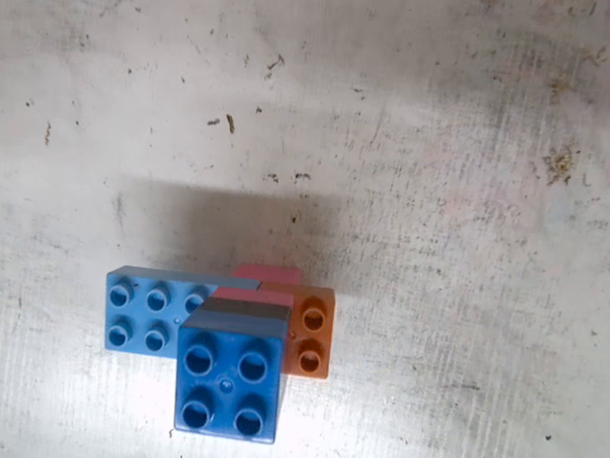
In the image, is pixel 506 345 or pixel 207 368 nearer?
pixel 207 368

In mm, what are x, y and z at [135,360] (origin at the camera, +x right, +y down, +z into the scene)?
(-92, 67, 266)

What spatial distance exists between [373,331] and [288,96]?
0.118 meters

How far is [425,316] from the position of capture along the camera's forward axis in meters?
0.264

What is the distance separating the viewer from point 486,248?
0.860 feet

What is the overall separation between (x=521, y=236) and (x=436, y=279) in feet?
0.142

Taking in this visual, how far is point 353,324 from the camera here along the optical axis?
0.869 feet

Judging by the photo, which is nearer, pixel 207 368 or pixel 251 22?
pixel 207 368

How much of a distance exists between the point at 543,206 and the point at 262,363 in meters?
0.172

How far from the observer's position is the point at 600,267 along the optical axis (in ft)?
0.860

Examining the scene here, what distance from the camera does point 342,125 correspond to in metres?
0.259

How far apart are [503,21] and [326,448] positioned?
0.212 meters

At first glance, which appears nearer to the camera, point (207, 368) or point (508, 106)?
point (207, 368)

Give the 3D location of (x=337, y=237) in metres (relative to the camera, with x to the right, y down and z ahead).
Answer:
(0.015, 0.004, 0.262)

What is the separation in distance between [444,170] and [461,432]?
12.4 centimetres

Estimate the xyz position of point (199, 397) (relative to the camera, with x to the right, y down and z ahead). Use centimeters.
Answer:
(-3.2, 4.8, 15.0)

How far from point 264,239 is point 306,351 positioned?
75 millimetres

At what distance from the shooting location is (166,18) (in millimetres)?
256

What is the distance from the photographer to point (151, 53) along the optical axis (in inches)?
10.11

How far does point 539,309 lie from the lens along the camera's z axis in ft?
0.864

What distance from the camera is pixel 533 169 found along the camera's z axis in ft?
0.852
